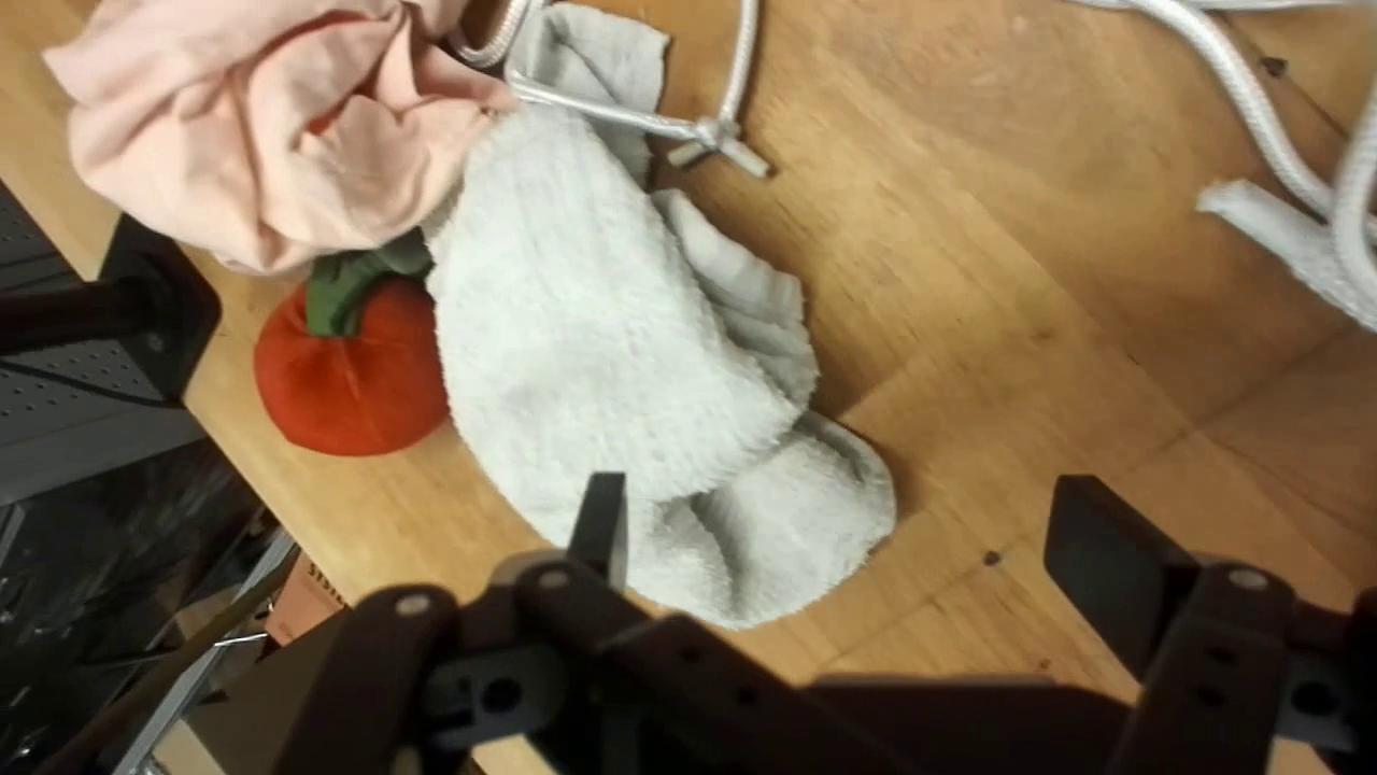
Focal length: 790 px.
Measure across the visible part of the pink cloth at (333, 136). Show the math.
Physical size ≈ 14.2 cm
Edge pixels: (70, 136), (476, 136)
Size in the image = 476 − 70 = 406 px
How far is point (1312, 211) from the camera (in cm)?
21.5
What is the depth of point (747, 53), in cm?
26.4
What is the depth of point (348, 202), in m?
0.260
